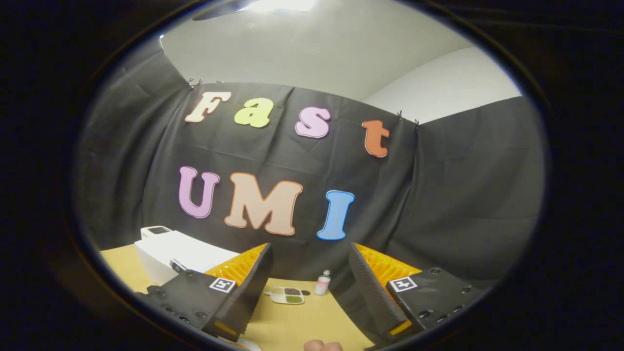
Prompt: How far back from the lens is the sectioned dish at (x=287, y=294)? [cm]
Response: 54.9 centimeters.

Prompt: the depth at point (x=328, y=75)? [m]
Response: 1.790 meters.

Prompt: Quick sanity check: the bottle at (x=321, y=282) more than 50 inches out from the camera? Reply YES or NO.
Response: NO.

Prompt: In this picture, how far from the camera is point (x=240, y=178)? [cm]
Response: 75.8 centimeters.

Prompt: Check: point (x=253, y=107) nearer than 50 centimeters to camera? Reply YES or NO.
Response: NO.

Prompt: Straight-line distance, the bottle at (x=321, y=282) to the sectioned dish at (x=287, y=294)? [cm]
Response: 18.6 centimeters.

